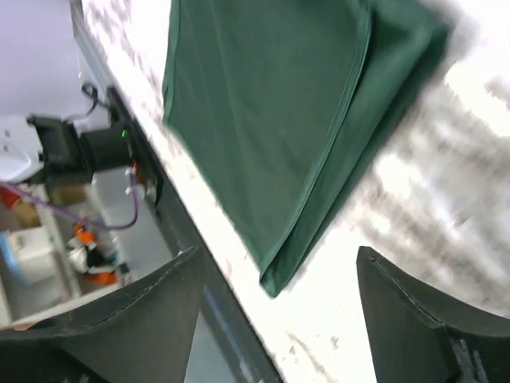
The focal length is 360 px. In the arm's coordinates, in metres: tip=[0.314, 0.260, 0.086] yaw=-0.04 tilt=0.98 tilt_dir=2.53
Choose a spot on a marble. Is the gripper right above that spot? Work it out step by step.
Marble: pixel (469, 198)
Going straight down, the gripper lands at: (388, 209)
Gap right in the picture ≈ 0.041 m
Gap up in the picture ≈ 0.019 m
Picture right, in the arm's axes = (cos(yaw), sin(yaw)) = (cos(-0.04), sin(-0.04)) = (0.999, -0.040)
Picture up, in the arm's axes = (-sin(yaw), cos(yaw)) = (0.040, 0.999)
Move = gap right · picture right + gap up · picture up = 0.041 · (0.999, -0.040) + 0.019 · (0.040, 0.999) = (0.042, 0.017) m
Goal = tip + move = (0.314, 0.260) + (0.042, 0.017) = (0.356, 0.277) m
Length of the move = √(0.042² + 0.017²) = 0.045 m
Lined up (within 0.02 m)? 0.045 ≥ 0.02, so no
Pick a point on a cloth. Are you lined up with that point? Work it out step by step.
Cloth: pixel (290, 81)
Going straight down, the gripper lands at: (388, 209)
Gap right in the picture ≈ -0.077 m
Gap up in the picture ≈ 0.061 m
Picture right, in the arm's axes = (cos(yaw), sin(yaw)) = (cos(-0.04), sin(-0.04)) = (0.999, -0.040)
Picture up, in the arm's axes = (-sin(yaw), cos(yaw)) = (0.040, 0.999)
Move = gap right · picture right + gap up · picture up = -0.077 · (0.999, -0.040) + 0.061 · (0.040, 0.999) = (-0.074, 0.064) m
Goal = tip + move = (0.314, 0.260) + (-0.074, 0.064) = (0.240, 0.324) m
Length of the move = √((-0.074)² + 0.064²) = 0.098 m
Lined up (within 0.02 m)? 0.098 ≥ 0.02, so no
